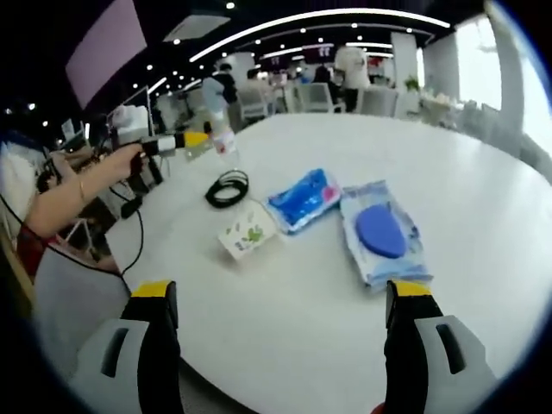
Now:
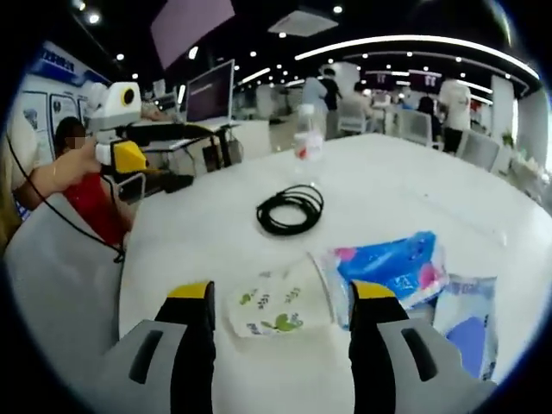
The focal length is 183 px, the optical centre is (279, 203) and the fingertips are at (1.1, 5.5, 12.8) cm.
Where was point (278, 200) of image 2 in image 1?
[217, 187]
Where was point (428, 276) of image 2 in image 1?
[328, 193]
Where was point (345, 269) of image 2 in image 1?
[274, 203]
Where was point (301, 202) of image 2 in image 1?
[233, 182]
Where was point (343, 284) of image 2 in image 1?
[277, 210]
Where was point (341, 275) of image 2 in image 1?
[274, 206]
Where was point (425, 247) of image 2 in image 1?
[319, 178]
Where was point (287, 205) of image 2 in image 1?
[224, 188]
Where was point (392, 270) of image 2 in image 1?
[303, 196]
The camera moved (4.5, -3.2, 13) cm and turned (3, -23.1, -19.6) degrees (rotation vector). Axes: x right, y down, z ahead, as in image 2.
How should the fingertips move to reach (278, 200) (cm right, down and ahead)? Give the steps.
In image 1: (217, 187)
Lens distortion: too large to triangulate
Estimated depth ≈ 33.1 cm
Right of the camera = (x − centre x) × depth ÷ focal length = (278 − 279) × 33.1 ÷ 183 = -0.2 cm
Down from the camera = (y − centre y) × depth ÷ focal length = (200 − 203) × 33.1 ÷ 183 = -0.5 cm
From the fingertips = (right, down, depth) − fingertips = (-0.2, -0.5, 33.1) − (1.1, 5.5, 12.8) = (-1.3, -6.0, 20.3) cm
Is that point where the fingertips would close? no
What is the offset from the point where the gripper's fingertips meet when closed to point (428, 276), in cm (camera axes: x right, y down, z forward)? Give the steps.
In image 1: (328, 193)
Lens distortion: too large to triangulate
Estimated depth ≈ 14.3 cm
Right of the camera ≈ 16.7 cm
Down from the camera ≈ 8.2 cm
From the fingertips = (right, down, depth) − fingertips = (16.7, 8.2, 14.3) − (1.1, 5.5, 12.8) = (15.6, 2.7, 1.5) cm
Is that point where the fingertips would close? no
